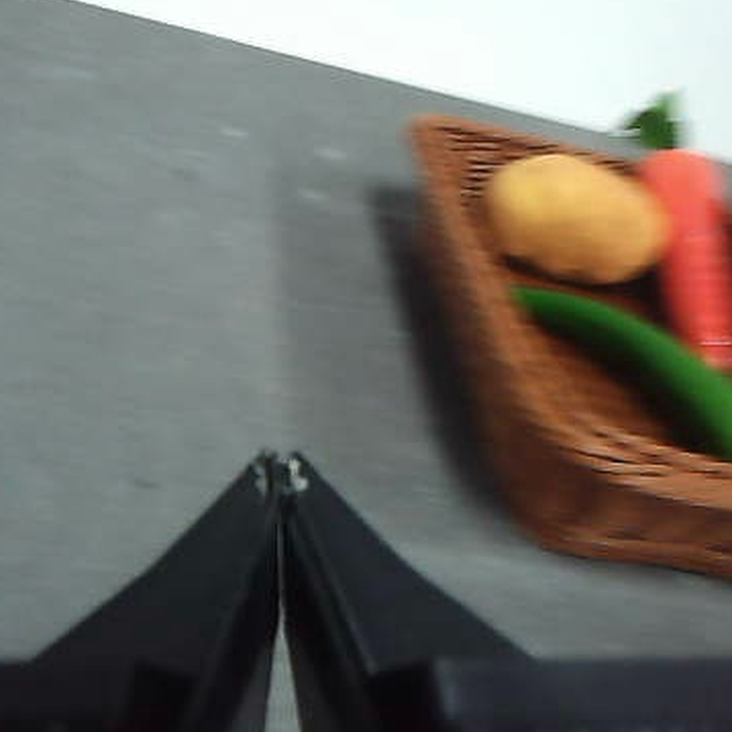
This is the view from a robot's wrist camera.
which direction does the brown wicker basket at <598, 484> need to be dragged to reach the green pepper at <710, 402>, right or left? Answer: Right
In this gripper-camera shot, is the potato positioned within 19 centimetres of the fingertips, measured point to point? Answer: No
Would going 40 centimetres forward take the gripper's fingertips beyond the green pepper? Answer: Yes
